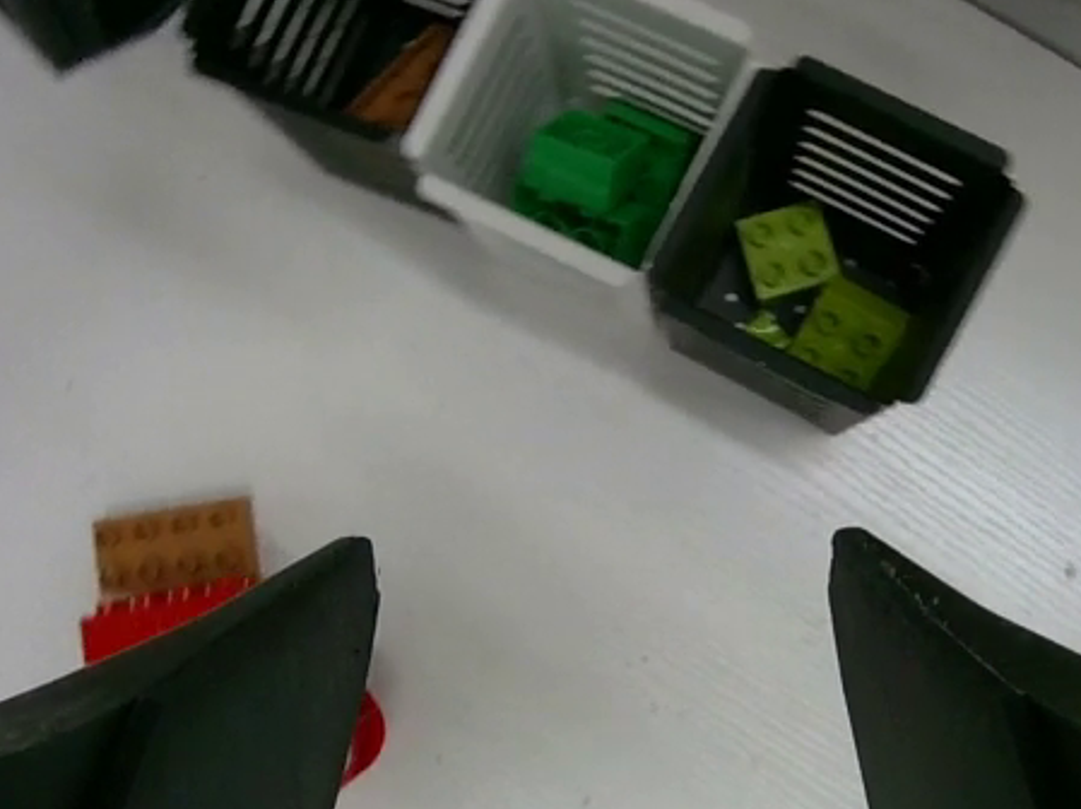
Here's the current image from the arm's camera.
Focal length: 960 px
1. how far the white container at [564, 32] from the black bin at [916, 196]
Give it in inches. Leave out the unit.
5.2
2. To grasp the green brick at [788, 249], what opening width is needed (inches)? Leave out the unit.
1.2
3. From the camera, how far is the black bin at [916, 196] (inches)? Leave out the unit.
12.3
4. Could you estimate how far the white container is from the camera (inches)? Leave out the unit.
12.8
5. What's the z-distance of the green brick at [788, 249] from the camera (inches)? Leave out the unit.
13.9
